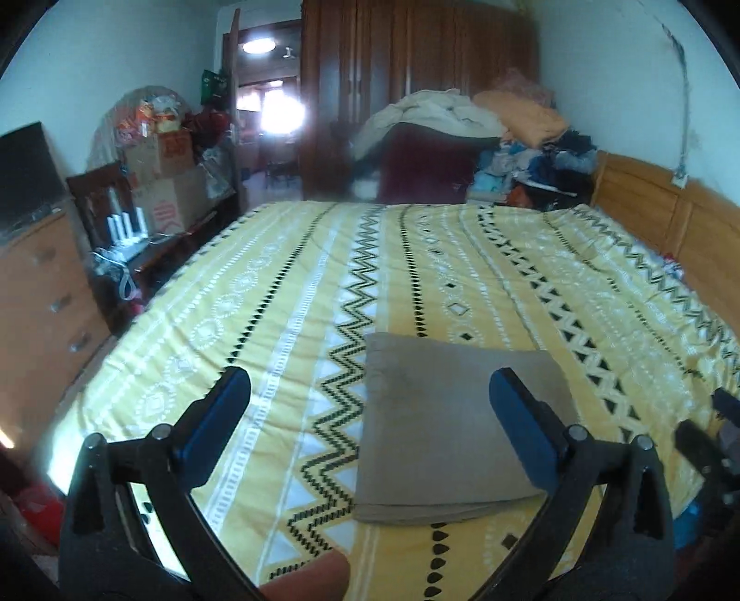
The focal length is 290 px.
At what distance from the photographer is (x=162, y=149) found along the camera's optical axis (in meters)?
1.108

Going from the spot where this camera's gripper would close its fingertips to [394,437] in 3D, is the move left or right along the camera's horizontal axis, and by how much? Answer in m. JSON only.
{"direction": "right", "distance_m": 0.035}

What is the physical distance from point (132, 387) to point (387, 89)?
2.246 meters

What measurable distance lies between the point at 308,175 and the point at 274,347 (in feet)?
6.118

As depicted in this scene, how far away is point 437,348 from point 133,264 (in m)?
1.371

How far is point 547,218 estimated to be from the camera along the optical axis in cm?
123.5

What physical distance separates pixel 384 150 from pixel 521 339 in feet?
4.498

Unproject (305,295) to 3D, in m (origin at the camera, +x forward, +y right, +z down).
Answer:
(0.641, -0.137, 0.004)

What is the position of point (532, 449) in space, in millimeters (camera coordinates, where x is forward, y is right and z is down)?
(68, 52, 49)

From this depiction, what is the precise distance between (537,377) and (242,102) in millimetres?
2781

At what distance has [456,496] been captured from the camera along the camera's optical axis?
0.801 feet

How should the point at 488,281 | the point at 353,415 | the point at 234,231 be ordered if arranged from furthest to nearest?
the point at 234,231 → the point at 488,281 → the point at 353,415

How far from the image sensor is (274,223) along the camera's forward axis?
104.6cm

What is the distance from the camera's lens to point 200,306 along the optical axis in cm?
57.6

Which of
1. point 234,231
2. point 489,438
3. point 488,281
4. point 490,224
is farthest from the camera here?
point 490,224

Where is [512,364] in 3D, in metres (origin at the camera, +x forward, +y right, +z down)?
(0.409, 0.239, 0.115)

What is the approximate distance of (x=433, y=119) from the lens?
55.70 inches

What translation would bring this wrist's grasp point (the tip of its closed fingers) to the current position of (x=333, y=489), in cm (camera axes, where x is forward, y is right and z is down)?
(14.4, -3.7, 19.5)

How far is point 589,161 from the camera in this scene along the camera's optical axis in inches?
45.60

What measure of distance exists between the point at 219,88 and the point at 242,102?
31.6 centimetres

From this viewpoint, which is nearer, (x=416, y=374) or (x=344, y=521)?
(x=344, y=521)

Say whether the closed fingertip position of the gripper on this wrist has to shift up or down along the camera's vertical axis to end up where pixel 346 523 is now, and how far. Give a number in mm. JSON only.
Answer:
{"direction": "down", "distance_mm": 218}

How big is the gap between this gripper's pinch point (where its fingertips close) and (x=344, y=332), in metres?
0.417

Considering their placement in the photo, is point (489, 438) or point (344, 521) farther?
point (489, 438)

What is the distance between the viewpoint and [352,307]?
61.4cm

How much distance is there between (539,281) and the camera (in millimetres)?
759

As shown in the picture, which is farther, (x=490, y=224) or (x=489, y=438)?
(x=490, y=224)
